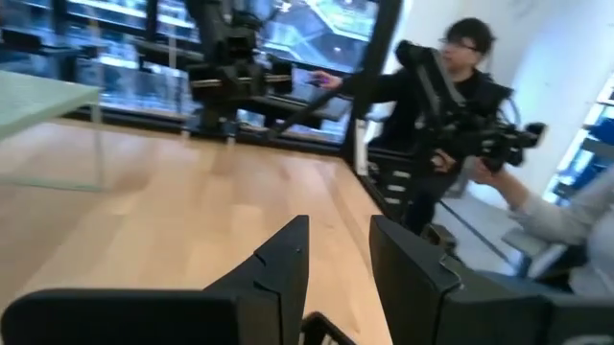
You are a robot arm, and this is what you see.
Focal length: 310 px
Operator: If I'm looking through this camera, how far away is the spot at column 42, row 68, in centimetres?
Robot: 165.6 centimetres
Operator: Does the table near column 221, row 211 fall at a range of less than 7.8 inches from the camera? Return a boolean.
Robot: false
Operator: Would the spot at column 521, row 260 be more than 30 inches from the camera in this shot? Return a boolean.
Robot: true
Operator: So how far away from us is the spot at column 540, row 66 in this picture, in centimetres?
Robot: 235.1 centimetres
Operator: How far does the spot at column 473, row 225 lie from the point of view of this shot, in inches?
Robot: 101.9 inches
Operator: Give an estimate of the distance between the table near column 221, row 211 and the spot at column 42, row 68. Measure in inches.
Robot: 73.3 inches
